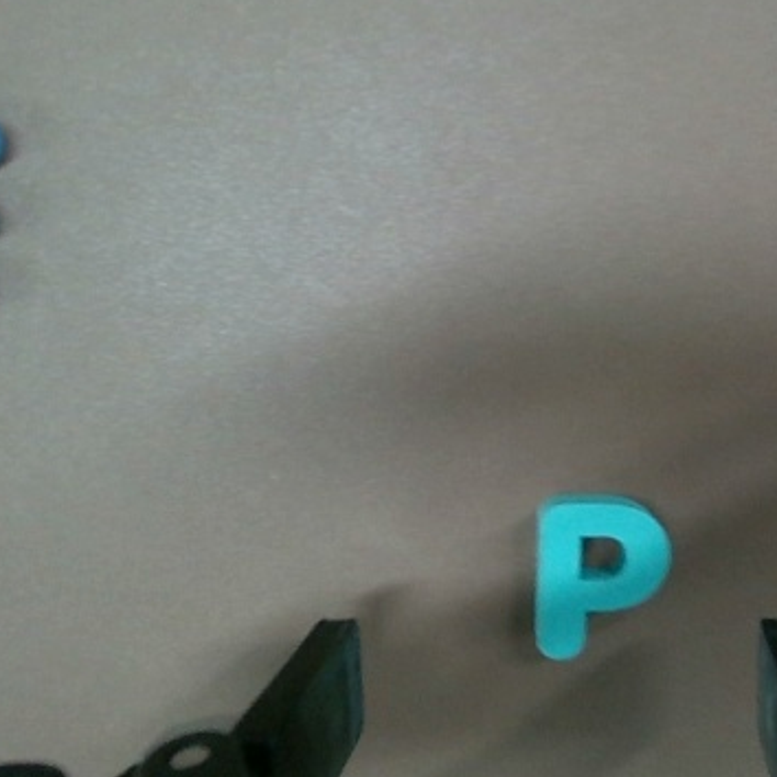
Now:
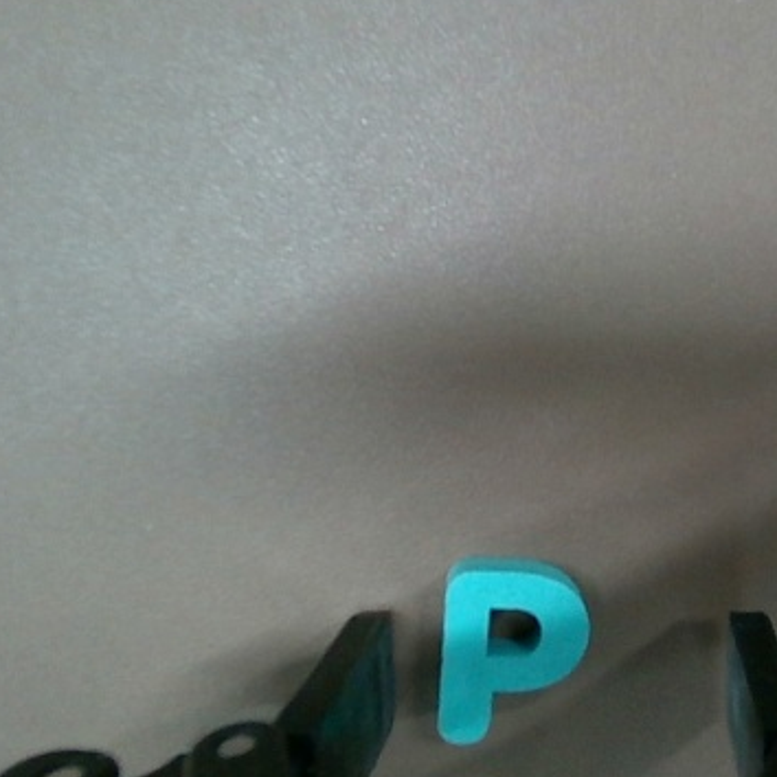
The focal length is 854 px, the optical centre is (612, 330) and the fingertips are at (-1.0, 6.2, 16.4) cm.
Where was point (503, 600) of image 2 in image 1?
[592, 529]
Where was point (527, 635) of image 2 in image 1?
[614, 560]
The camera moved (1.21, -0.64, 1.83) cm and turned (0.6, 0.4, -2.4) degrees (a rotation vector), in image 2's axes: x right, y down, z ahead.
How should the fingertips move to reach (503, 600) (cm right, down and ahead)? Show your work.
Same point in image 1: (592, 529)
Lens distortion: small
Corrected for the turn = (592, 529) rotated by (-0.6, -0.4, 2.4) degrees = (577, 537)
Disparity in x = 577 − 503 = 74 px
Pixels from centre = 577 − 612 = -35 px
Depth = (focal length × move right − pixels from centre × move ahead) / disparity = (854 × 1.21 − (-35) × 1.83) / 74 = (1033.34 − (-64.05)) / 74 = 1097.39 / 74 = 14.8 cm
Right of the camera = (x − centre x) × depth / focal length = (503 − 612) × 14.8 / 854 = -1.9 cm
Down from the camera = (y − centre y) × depth / focal length = (600 − 330) × 14.8 / 854 = 4.7 cm
Offset = (right, down, depth) − fingertips = (-1.9, 4.7, 14.8) − (-1.0, 6.2, 16.4) = (-0.9, -1.5, -1.6) cm
Would the fingertips close on that exact spot? maybe
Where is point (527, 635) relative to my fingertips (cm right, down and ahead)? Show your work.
Same point in image 1: (614, 560)
Lens distortion: small
Corrected for the turn = (614, 560) rotated by (-0.6, -0.4, 2.4) degrees = (598, 569)
Disparity in x = 598 − 527 = 71 px
Pixels from centre = 598 − 612 = -14 px
Depth = (focal length × move right − pixels from centre × move ahead) / disparity = (854 × 1.21 − (-14) × 1.83) / 71 = (1033.34 − (-25.62)) / 71 = 1058.96 / 71 = 14.9 cm
Right of the camera = (x − centre x) × depth / focal length = (527 − 612) × 14.9 / 854 = -1.5 cm
Down from the camera = (y − centre y) × depth / focal length = (635 − 330) × 14.9 / 854 = 5.3 cm
Offset = (right, down, depth) − fingertips = (-1.5, 5.3, 14.9) − (-1.0, 6.2, 16.4) = (-0.5, -0.9, -1.5) cm
Would the fingertips close on that exact spot? maybe
